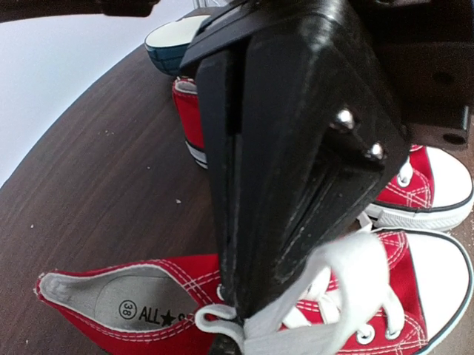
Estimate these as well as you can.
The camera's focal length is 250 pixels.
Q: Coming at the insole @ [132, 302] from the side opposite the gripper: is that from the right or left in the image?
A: left
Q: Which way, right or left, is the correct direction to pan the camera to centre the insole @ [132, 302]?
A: left
